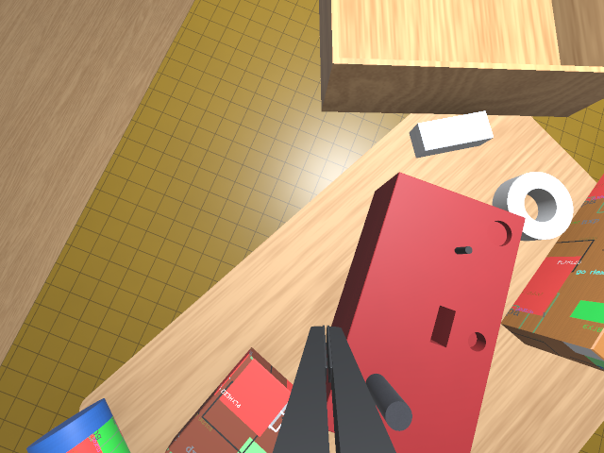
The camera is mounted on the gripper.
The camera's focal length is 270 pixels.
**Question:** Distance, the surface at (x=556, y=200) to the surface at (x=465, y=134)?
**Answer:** 0.105 m

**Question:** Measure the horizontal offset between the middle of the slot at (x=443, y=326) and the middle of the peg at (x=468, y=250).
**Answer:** 0.056 m

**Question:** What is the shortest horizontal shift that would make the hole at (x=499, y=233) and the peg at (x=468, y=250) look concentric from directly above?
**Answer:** 0.036 m

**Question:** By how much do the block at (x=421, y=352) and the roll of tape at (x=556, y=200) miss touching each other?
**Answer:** 0.023 m

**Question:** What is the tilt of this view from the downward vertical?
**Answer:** 8°

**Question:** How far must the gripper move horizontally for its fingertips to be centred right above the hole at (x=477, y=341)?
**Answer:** 0.121 m

